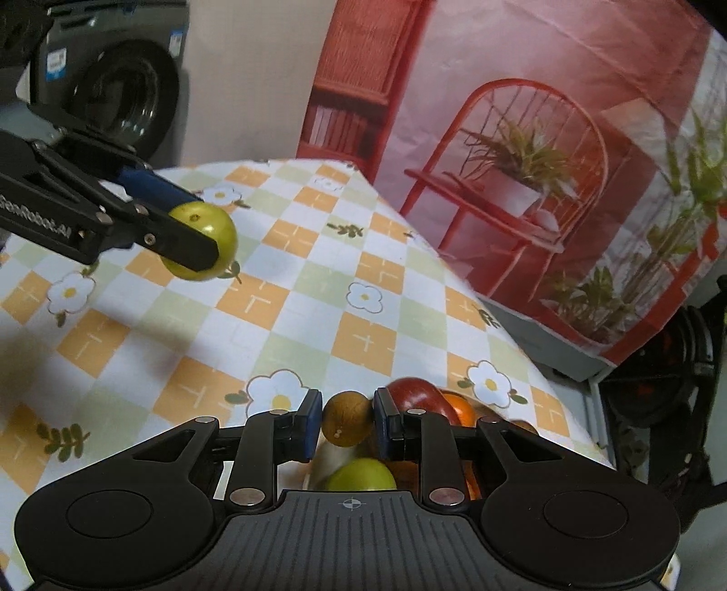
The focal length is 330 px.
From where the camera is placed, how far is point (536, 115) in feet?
1.935

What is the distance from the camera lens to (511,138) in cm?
65.0

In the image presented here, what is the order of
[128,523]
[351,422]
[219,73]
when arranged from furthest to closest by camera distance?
[219,73]
[351,422]
[128,523]

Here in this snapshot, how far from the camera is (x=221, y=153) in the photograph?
1.207m

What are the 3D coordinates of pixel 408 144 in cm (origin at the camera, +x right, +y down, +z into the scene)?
(14.9, -41.9, 73.7)

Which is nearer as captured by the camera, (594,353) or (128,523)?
(128,523)

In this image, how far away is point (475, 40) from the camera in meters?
0.515

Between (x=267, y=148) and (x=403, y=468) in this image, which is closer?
(x=403, y=468)

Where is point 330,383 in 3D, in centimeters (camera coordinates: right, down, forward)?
(-1.4, 5.6, 28.1)

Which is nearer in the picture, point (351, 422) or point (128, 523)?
point (128, 523)

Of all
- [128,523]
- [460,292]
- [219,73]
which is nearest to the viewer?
[128,523]

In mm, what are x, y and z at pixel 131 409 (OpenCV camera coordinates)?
(-163, 70, 212)

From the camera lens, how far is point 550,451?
0.070m

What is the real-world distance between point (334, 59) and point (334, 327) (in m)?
0.688

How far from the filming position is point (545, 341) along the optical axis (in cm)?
101.2

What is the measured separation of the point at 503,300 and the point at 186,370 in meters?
0.938

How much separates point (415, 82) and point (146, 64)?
0.921 meters

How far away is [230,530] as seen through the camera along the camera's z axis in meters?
0.049

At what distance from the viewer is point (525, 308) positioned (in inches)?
37.51

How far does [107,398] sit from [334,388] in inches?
7.41

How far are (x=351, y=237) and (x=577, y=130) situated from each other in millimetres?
653

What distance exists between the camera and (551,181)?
0.683 meters

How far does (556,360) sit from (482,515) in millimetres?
1244
